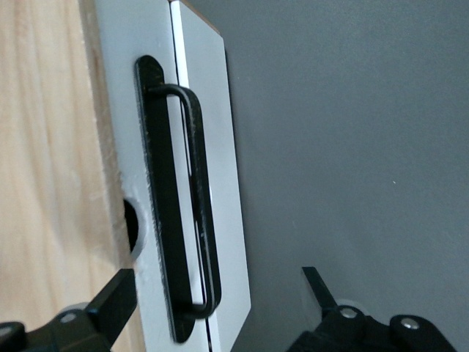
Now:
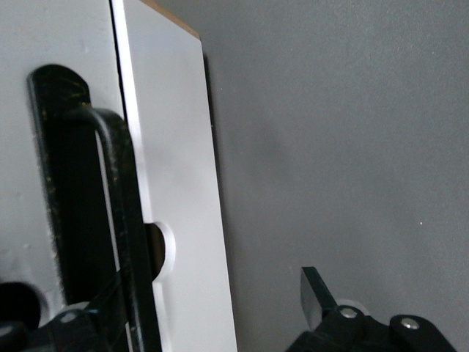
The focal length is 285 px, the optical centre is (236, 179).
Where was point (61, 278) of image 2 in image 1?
[152, 201]
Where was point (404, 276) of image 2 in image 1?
[381, 224]
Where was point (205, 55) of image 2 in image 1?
[226, 50]
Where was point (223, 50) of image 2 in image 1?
[240, 46]
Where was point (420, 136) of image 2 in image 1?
[394, 115]
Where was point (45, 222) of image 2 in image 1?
[143, 162]
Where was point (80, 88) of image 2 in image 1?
[160, 72]
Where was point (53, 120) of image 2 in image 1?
[147, 93]
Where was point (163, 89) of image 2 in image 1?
[202, 75]
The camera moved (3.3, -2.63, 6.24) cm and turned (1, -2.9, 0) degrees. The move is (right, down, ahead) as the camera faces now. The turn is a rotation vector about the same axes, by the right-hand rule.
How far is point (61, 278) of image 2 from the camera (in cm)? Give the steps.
In image 1: (152, 201)
Lens distortion: small
Corrected for the turn = (152, 201) rotated by (-1, 2.9, 0) degrees = (167, 206)
Parallax in x = 167 - 61 = 106 px
Pixels from centre = 167 - 236 = -69 px
Depth = (focal length * move right - pixels from centre * move ahead) / parallax = (285 * 3.3 - (-69) * 6.24) / 106 = (940.5 - (-430.56)) / 106 = 1371.06 / 106 = 12.9 cm
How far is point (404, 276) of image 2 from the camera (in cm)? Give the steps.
In image 1: (381, 224)
Lens distortion: small
Corrected for the turn = (381, 224) rotated by (-1, 2.9, 0) degrees = (400, 230)
Parallax in y = 230 - 276 = -46 px
Pixels from centre = 230 - 179 = 51 px
Depth = (focal length * move down - pixels from centre * move ahead) / parallax = (285 * (-2.63) - 51 * 6.24) / (-46) = (-749.55 - 318.24) / (-46) = -1067.79 / (-46) = 23.2 cm
